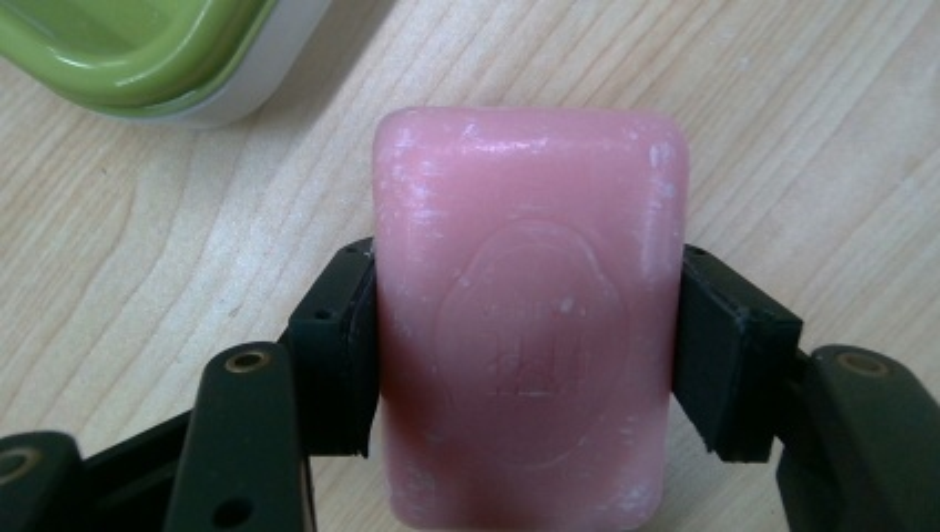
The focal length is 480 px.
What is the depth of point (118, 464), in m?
0.06
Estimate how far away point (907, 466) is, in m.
0.05
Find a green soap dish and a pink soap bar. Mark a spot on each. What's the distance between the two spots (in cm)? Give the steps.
Green soap dish: at (151, 60), depth ≈ 7.2 cm
Pink soap bar: at (530, 196), depth ≈ 6.5 cm
Gap in the image plane ≈ 6.0 cm
Depth gap = 7.2 − 6.5 = 0.7 cm
Straight-line distance = √(gap in the image plane² + depth gap²) = √(6.0² + 0.7²) = 6.0 cm
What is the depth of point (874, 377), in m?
0.06
